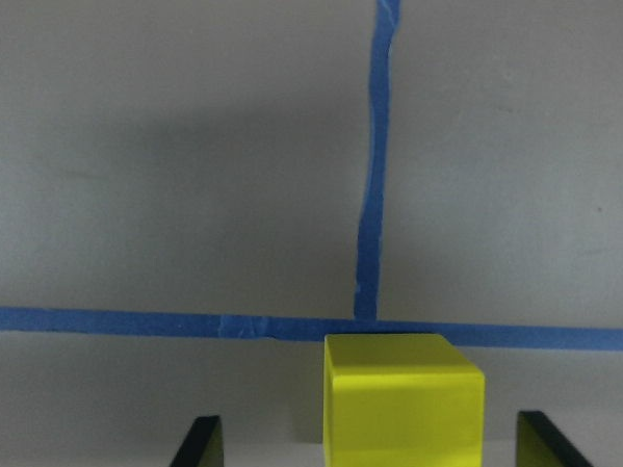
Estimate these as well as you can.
From the fingertips, the distance to the block at x=405, y=395 comes to 1.6 cm.
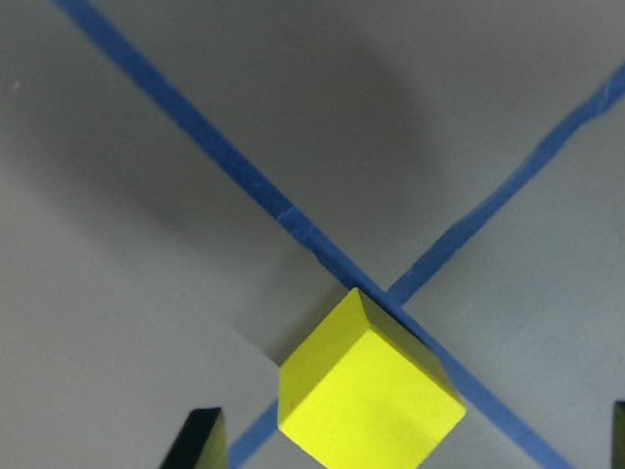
From the fingertips, the distance to the block at x=368, y=399 comes to 6.5 cm.
